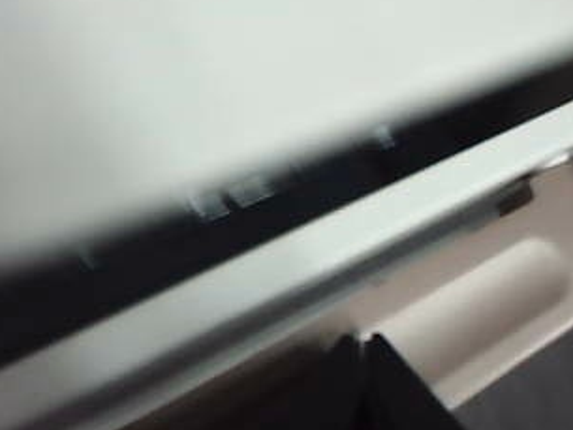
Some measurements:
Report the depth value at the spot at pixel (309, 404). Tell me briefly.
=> 10.1 cm, roughly.
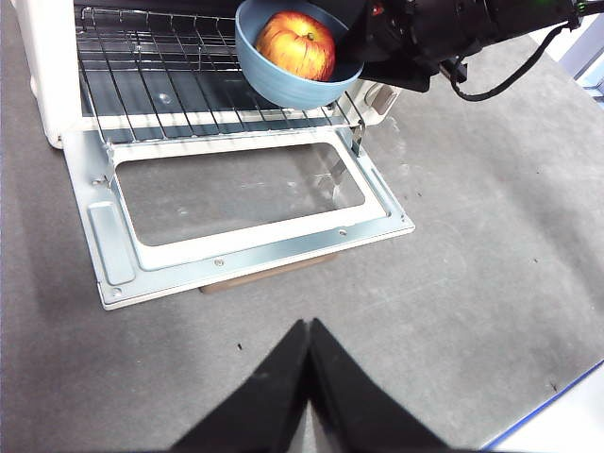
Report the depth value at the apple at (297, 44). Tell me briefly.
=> 36.1 cm, roughly.
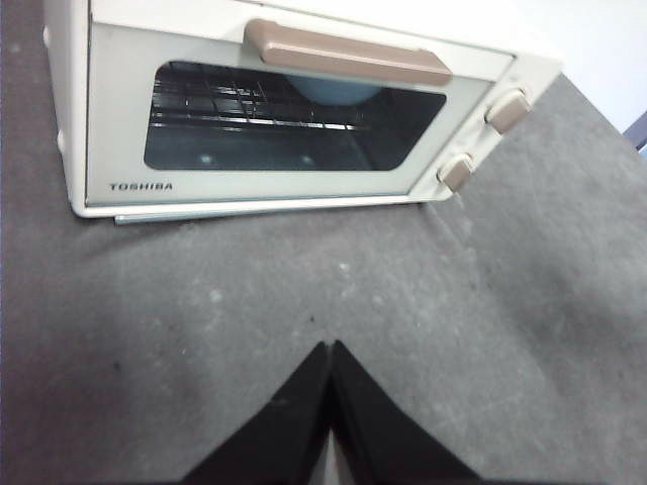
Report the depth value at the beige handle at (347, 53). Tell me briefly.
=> 25.7 cm, roughly.
